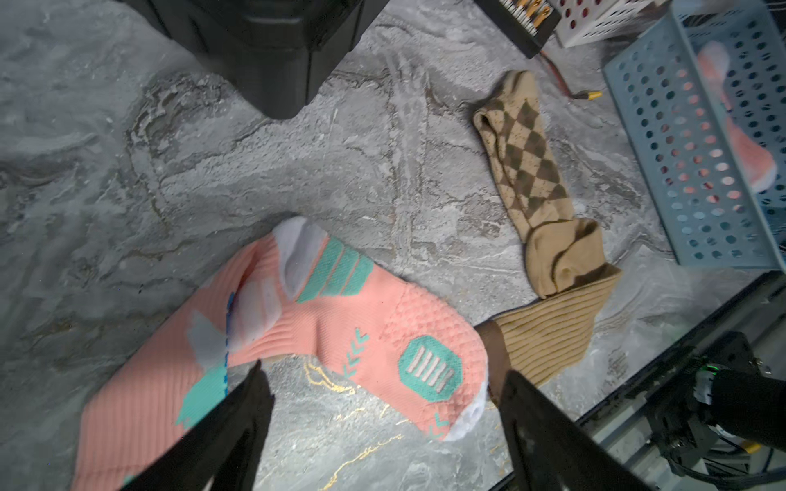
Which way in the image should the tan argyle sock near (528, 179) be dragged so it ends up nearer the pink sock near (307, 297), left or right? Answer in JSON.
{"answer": "left"}
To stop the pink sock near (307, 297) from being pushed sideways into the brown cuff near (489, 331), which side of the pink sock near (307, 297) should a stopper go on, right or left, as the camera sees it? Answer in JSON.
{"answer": "right"}
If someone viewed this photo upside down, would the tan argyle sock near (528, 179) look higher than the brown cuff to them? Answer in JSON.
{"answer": "no"}
